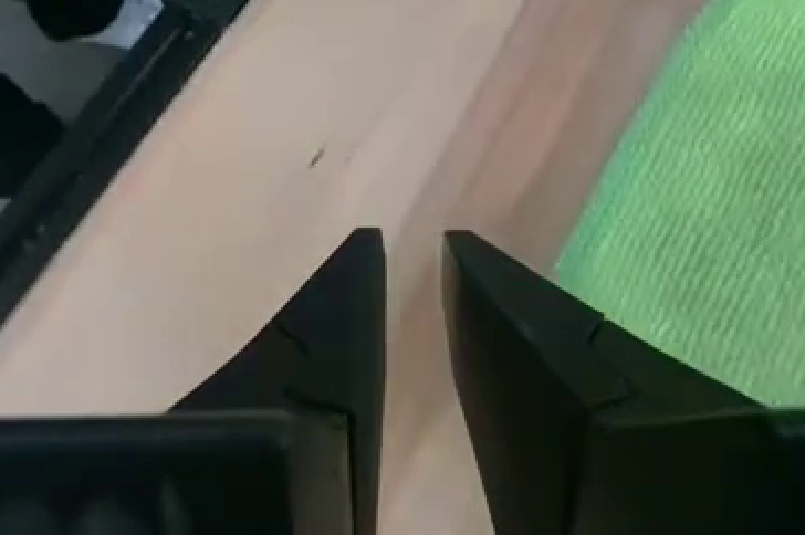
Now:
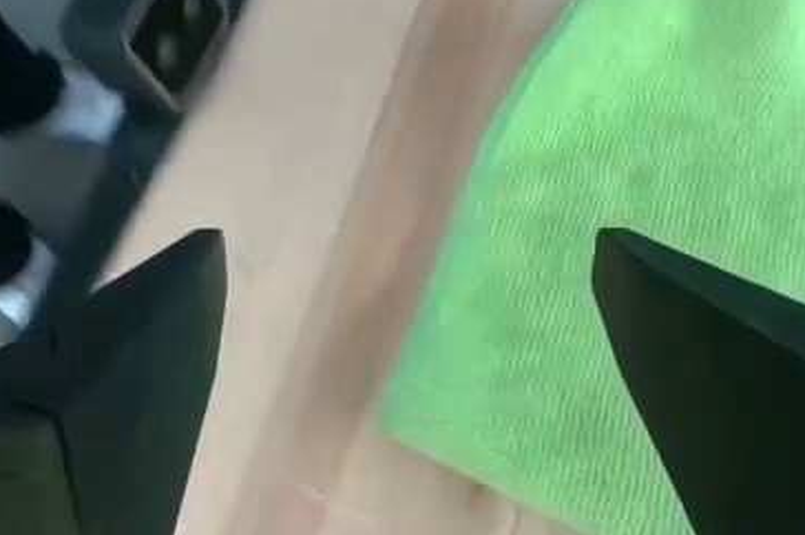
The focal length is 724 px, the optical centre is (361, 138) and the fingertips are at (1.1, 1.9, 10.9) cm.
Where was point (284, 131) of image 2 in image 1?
[398, 3]
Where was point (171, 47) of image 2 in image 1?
out of view
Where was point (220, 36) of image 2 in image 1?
out of view
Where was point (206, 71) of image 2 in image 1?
out of view
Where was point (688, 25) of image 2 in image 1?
out of view
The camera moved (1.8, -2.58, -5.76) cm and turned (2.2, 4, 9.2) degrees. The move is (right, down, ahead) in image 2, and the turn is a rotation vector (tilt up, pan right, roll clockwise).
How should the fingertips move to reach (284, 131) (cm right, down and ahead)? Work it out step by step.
Match in image 1: (398, 3)
Lens distortion: small
With the camera's turn undone = (398, 3) rotated by (-2.2, -4, -9.2) degrees = (328, 31)
Parallax in y = 31 - 131 = -100 px
Pixels from centre = 31 - 138 = -107 px
Depth = (focal length × move down - pixels from centre × move ahead) / parallax = (724 × (-2.58) - (-107) × (-5.76)) / (-100) = (-1867.92 - 616.32) / (-100) = -2484.24 / (-100) = 24.8 cm
Right of the camera = (x - centre x) × depth / focal length = (284 - 361) × 24.8 / 724 = -2.6 cm
Down from the camera = (y - centre y) × depth / focal length = (131 - 138) × 24.8 / 724 = -0.2 cm
Offset = (right, down, depth) - fingertips = (-2.6, -0.2, 24.8) - (1.1, 1.9, 10.9) = (-3.7, -2.1, 13.9) cm
If I closed now, would that point be between the fingertips? no
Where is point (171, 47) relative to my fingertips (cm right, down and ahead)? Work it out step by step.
Match in image 1: out of view, so can't triangulate
Depth by eye ≈ 23.5 cm
Right of the camera = (x - centre x) × depth / focal length = (171 - 361) × 23.5 / 724 = -6.2 cm
Down from the camera = (y - centre y) × depth / focal length = (47 - 138) × 23.5 / 724 = -3.0 cm
Offset = (right, down, depth) - fingertips = (-6.2, -3.0, 23.5) - (1.1, 1.9, 10.9) = (-7.3, -4.9, 12.6) cm
If I closed now, would that point be between the fingertips? no
